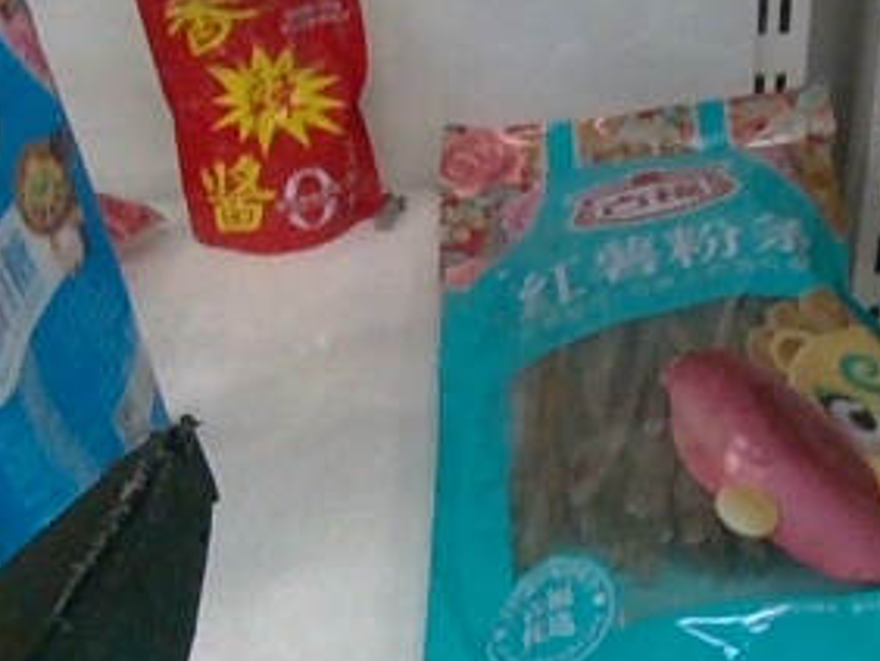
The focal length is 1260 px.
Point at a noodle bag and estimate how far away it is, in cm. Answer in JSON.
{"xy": [251, 26], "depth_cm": 57.3}
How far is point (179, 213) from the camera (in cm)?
65.0
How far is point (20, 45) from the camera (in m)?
0.399
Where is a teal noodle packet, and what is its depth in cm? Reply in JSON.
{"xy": [738, 559], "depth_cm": 38.3}
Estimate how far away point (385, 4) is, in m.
0.624
